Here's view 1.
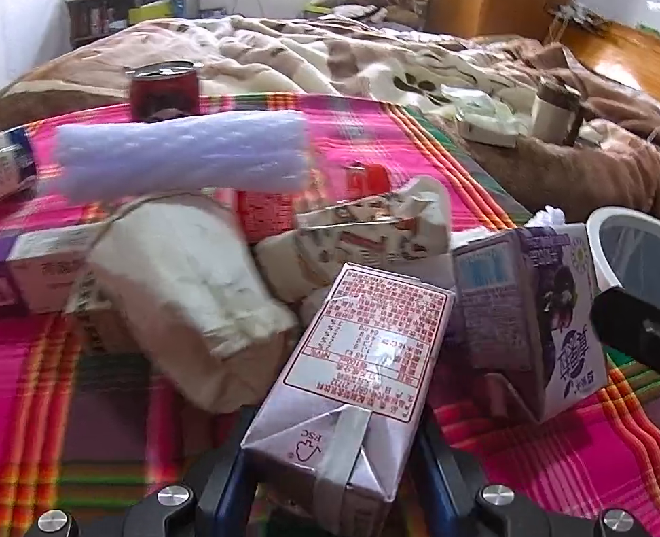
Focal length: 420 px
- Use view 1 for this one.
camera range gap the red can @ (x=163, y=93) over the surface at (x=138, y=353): 6.4 centimetres.
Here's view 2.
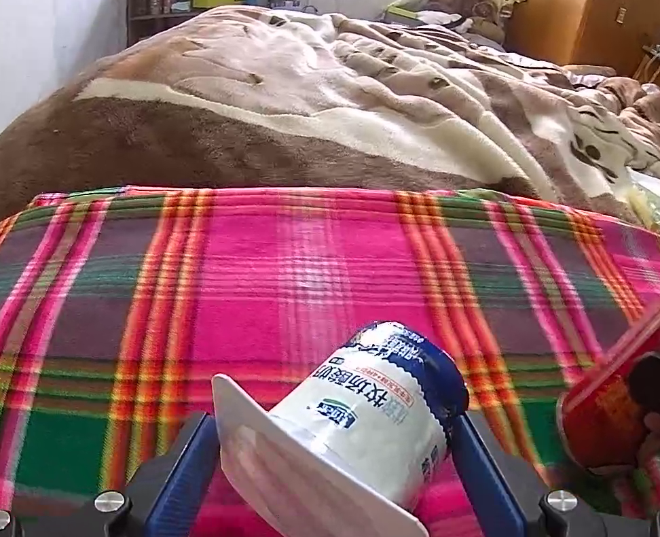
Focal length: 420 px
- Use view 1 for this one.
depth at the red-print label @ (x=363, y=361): 10.1 centimetres.
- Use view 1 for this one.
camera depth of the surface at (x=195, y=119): 16.5 centimetres.
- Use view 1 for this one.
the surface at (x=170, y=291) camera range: 12.8 centimetres.
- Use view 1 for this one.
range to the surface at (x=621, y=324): 10.2 centimetres.
